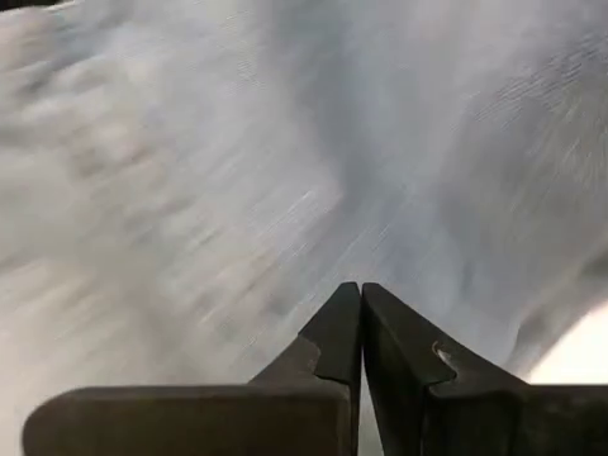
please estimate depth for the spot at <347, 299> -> 94mm
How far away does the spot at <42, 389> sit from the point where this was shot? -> 120mm
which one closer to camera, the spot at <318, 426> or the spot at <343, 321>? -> The spot at <318, 426>
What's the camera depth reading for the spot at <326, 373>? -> 61mm
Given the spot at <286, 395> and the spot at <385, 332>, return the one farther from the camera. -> The spot at <385, 332>
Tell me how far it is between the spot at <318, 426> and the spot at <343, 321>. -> 45mm
